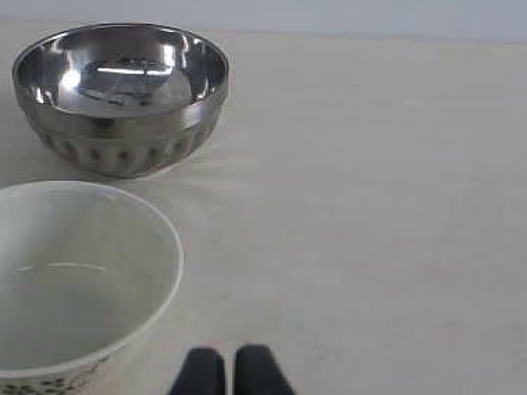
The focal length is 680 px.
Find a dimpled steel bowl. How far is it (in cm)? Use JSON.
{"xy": [121, 95], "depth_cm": 47.9}
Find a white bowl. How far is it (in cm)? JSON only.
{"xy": [36, 287], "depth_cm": 36.6}
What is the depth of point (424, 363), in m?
0.340
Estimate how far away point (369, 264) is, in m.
0.398
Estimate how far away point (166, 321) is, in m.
0.356
